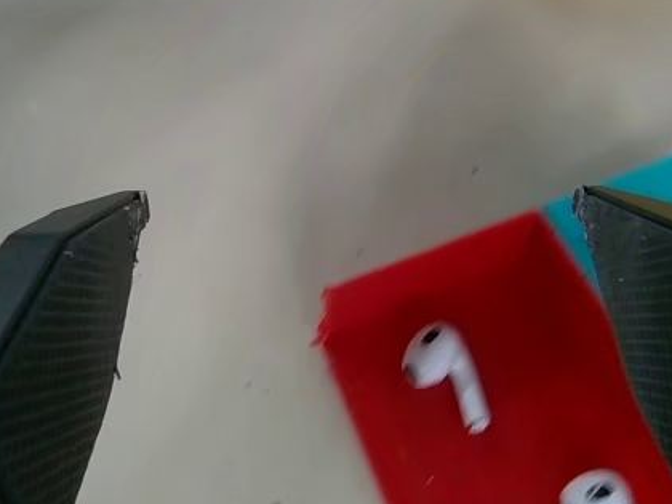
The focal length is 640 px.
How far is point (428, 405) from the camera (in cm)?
19.5
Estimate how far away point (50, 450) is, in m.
0.067
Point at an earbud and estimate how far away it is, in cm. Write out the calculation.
Location: (437, 357)
Edge pixels: (414, 337), (489, 412)
Apparent span = √((489 − 414)² + (412 − 337)²) = 106 px
Real span ≈ 3.0 cm
Depth = focal length × real span ÷ apparent span = 640 × 3.0 ÷ 106 = 18.1 cm
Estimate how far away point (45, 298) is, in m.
0.067
